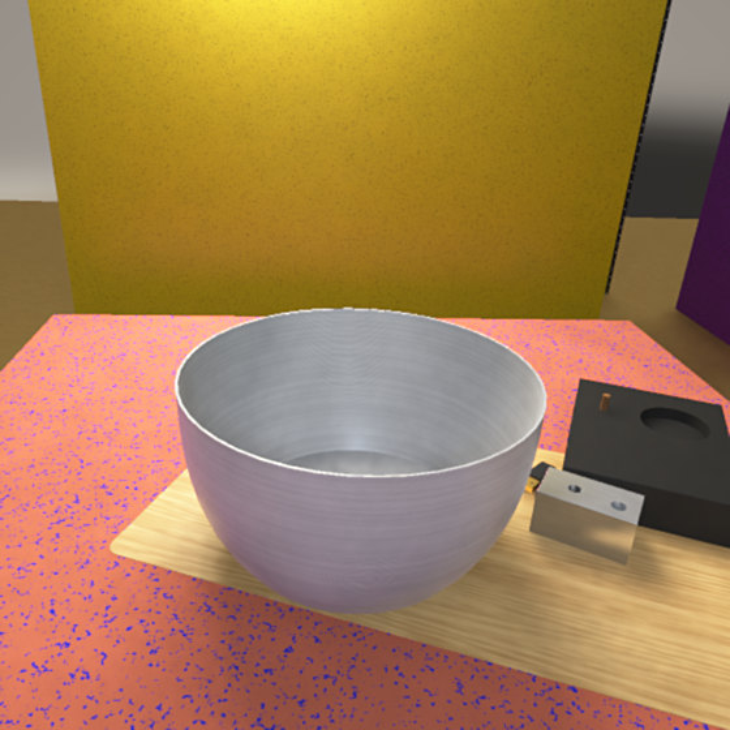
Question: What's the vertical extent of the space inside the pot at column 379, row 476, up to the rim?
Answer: 110 mm

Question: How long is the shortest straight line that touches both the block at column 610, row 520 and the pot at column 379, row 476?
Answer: 21 mm

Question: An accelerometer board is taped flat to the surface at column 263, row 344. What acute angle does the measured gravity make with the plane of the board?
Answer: 2 degrees

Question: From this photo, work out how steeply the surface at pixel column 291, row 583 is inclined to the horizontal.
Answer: 68 degrees

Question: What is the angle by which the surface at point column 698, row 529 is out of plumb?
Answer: 0 degrees

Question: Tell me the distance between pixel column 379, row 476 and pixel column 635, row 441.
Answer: 284 mm

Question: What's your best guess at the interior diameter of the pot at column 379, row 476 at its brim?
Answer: 217 mm

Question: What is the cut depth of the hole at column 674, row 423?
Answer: 10 mm

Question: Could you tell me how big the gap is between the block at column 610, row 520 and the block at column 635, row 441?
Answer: 5 mm

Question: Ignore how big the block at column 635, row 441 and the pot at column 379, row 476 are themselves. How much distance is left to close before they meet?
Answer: 49 mm

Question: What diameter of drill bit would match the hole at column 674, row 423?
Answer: 53 mm

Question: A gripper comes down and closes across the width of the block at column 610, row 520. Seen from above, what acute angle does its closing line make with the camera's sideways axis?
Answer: 63 degrees

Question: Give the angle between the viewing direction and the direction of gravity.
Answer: 65 degrees

